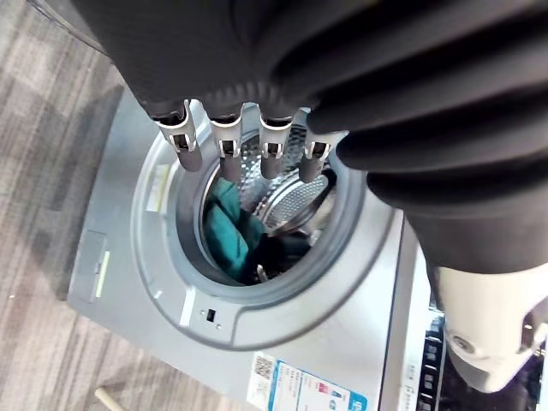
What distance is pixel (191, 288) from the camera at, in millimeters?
397 millimeters.
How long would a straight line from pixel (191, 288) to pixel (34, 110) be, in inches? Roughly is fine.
19 inches.
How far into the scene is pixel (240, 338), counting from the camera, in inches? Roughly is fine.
13 inches.
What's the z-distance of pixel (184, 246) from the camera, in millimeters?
433 millimeters.
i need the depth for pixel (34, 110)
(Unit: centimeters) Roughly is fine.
51 centimeters.
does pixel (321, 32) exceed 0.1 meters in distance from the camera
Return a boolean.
False
